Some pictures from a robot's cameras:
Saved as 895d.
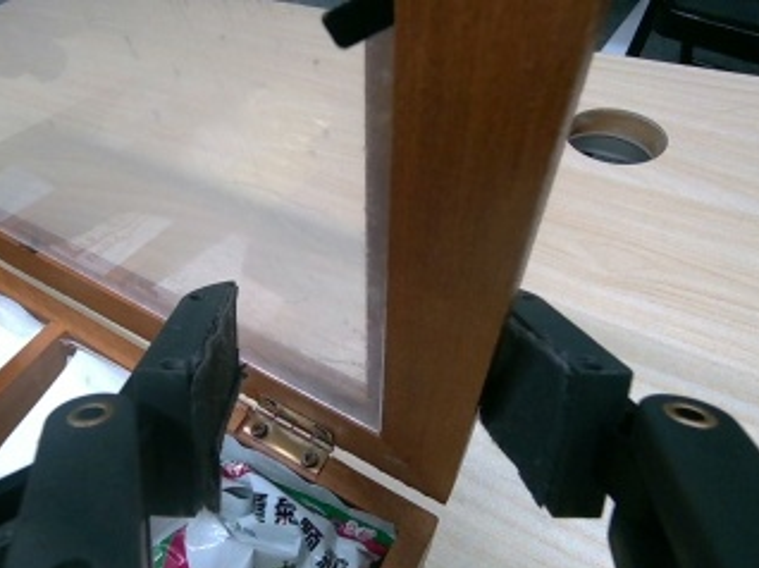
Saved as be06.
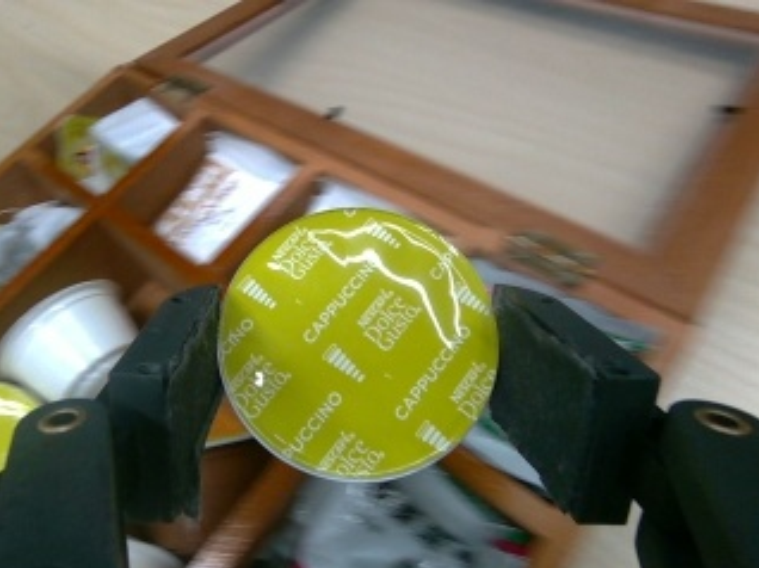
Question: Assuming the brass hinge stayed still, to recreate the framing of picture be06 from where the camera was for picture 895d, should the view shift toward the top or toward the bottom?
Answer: Toward the bottom

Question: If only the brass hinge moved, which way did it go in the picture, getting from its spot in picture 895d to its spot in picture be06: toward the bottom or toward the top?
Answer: Toward the top

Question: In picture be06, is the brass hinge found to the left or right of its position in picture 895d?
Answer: Right

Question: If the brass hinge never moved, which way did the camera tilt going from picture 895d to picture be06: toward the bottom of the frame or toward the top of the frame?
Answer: Toward the bottom of the frame

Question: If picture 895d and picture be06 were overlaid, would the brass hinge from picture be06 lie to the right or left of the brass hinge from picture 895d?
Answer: Right

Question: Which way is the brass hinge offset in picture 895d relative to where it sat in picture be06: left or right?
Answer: Left

